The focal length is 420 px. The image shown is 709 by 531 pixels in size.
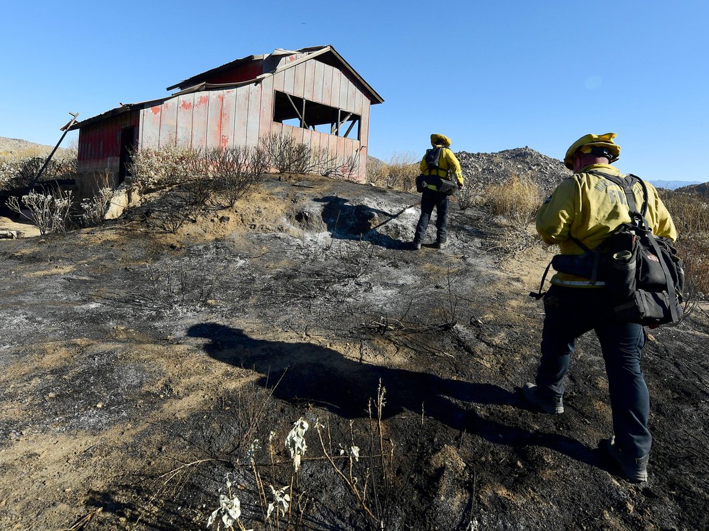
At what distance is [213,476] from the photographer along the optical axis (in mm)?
2214

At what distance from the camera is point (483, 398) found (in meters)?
3.15

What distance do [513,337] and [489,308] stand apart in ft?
2.84

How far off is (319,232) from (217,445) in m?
5.59

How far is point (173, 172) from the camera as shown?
8620 mm

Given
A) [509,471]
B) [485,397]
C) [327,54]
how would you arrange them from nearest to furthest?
[509,471] → [485,397] → [327,54]

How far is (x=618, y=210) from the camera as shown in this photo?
2360mm

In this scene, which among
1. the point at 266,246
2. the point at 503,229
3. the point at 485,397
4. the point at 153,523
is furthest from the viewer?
the point at 503,229

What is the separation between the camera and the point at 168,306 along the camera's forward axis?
4.79m

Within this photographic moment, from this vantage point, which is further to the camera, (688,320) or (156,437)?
(688,320)

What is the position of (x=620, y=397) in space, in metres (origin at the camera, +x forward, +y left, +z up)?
(2.34, -1.48, -0.73)

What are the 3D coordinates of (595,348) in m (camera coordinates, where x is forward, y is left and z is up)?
(4.09, -2.35, -0.81)

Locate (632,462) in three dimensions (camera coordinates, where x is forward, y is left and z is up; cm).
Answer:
(230, -152, -108)

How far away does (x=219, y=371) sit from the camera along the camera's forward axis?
131 inches

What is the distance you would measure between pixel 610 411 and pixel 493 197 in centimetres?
785

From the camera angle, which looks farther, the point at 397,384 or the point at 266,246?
the point at 266,246

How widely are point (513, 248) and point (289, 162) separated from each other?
5.74 meters

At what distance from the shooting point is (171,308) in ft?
15.6

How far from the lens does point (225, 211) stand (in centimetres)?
784

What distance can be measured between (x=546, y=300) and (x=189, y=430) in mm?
2358

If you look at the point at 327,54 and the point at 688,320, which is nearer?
the point at 688,320

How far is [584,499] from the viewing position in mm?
2200

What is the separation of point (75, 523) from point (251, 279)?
4200mm
